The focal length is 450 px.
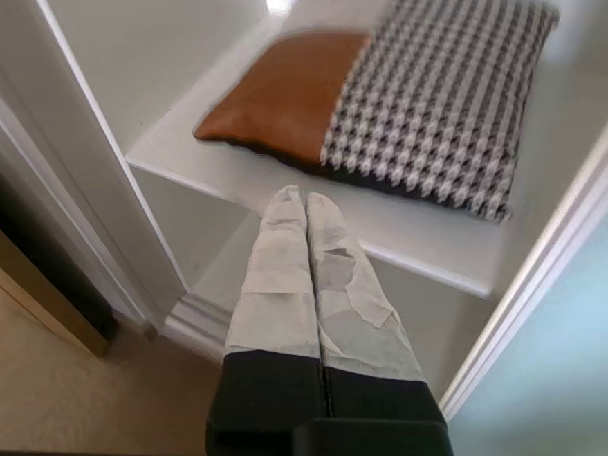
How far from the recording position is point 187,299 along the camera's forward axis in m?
1.120

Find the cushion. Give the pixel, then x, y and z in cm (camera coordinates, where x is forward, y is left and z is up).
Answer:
[402,109], at (56.5, -12.0, 14.7)

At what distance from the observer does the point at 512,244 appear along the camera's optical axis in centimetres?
56.6

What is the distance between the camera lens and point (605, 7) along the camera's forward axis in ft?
2.188

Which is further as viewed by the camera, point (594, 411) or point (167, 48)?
point (167, 48)

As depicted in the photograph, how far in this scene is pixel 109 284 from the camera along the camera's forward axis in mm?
937

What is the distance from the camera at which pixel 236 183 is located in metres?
0.660

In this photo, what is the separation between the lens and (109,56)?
24.26 inches

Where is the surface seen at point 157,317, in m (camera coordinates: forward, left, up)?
(1.051, 0.358, -0.218)

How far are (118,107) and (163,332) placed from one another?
65.3 cm

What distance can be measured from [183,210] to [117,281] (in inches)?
8.14

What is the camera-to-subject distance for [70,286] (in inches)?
40.28

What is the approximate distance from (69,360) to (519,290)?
1132 mm

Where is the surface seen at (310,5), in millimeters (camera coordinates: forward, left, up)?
(706, -9, 353)

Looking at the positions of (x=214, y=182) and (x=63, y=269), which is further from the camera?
(x=63, y=269)

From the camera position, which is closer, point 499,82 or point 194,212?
point 499,82

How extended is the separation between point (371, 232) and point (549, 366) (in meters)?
0.243

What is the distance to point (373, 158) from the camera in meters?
0.568
